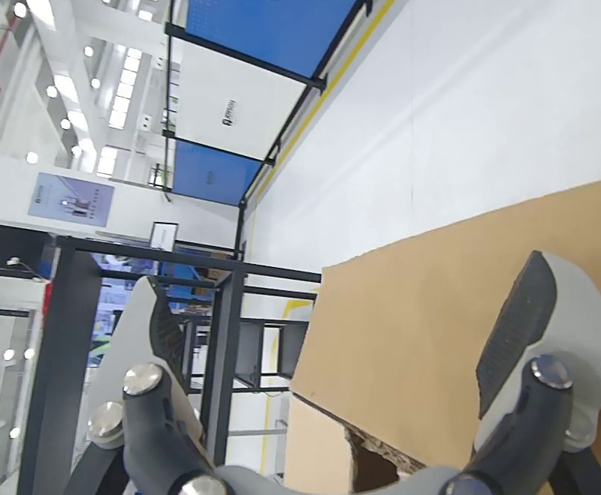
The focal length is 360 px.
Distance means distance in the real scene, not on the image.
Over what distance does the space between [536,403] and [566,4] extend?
1406 mm

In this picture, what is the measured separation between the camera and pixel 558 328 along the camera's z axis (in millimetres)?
69

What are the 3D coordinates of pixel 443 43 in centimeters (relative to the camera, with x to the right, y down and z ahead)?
(62.9, -90.8, 151.8)

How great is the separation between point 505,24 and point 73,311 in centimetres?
156.3

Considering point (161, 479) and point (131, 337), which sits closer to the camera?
point (161, 479)

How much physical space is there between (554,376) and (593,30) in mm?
1278

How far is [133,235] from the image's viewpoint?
3462 mm

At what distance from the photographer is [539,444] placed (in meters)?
0.059

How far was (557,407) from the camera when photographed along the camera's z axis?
6.1cm

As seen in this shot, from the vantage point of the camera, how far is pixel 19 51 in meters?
4.944

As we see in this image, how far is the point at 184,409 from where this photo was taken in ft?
0.286

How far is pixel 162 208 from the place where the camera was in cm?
350.2

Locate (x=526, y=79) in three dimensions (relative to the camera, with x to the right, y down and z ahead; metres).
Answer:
(0.733, -0.547, 1.073)

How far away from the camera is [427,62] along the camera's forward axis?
161.6cm

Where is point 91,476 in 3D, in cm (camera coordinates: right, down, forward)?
(-4.2, 4.7, 7.9)

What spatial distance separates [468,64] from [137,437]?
5.388ft

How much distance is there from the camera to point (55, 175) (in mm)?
3341

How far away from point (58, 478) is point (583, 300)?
103.8cm
